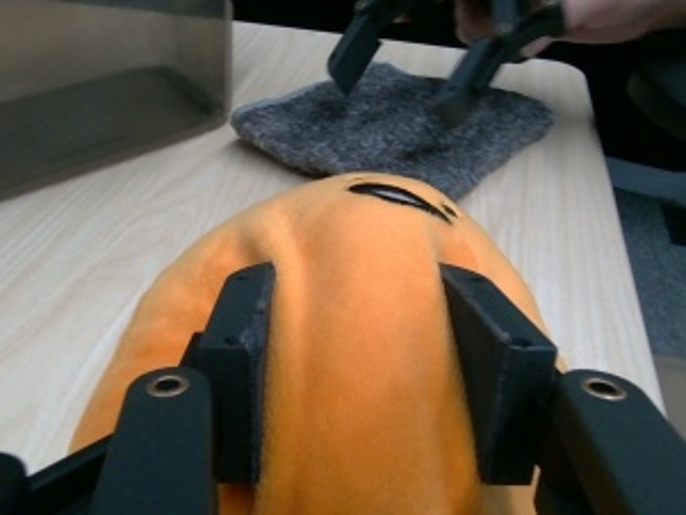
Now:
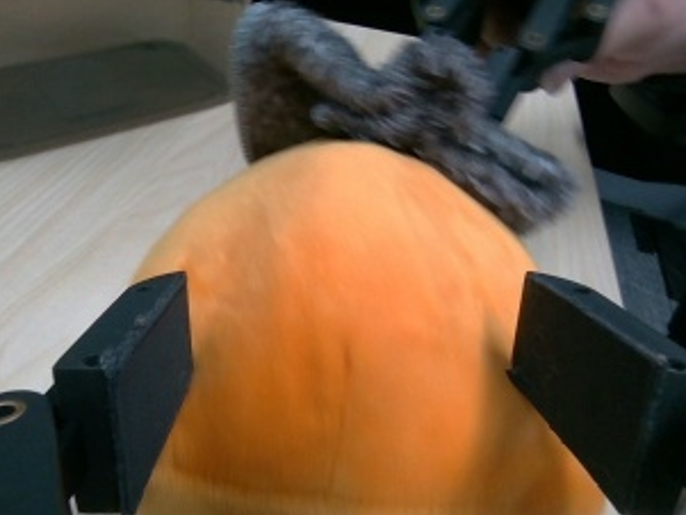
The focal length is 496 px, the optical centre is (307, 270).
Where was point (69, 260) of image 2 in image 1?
[43, 314]
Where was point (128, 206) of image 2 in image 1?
[108, 249]
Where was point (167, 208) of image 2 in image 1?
[148, 250]
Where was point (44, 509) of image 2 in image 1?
on the gripper
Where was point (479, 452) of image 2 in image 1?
out of view
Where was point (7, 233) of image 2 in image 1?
out of view
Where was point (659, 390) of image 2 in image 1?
on the gripper
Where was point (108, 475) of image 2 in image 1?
on the gripper
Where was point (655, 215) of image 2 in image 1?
out of view
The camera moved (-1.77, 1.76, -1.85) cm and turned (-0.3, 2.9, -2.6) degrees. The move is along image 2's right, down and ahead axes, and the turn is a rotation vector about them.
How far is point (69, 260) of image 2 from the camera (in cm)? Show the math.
In image 1: (43, 314)
Lens distortion: small
With the camera's turn undone = (43, 314) rotated by (0.3, -2.9, 2.6) degrees = (8, 300)
Disparity in x = 8 - 69 = -61 px
Pixels from centre = 8 - 307 = -299 px
Depth = (focal length * move right - pixels from centre * move ahead) / disparity = (496 * (-1.77) - (-299) * (-1.85)) / (-61) = (-877.92 - 553.15) / (-61) = -1431.07 / (-61) = 23.5 cm
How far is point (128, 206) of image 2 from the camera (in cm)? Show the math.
In image 1: (108, 249)
Lens distortion: small
With the camera's turn undone = (108, 249) rotated by (0.3, -2.9, 2.6) degrees = (79, 236)
Disparity in x = 79 - 128 = -49 px
Pixels from centre = 79 - 307 = -228 px
Depth = (focal length * move right - pixels from centre * move ahead) / disparity = (496 * (-1.77) - (-228) * (-1.85)) / (-49) = (-877.92 - 421.8) / (-49) = -1299.72 / (-49) = 26.5 cm
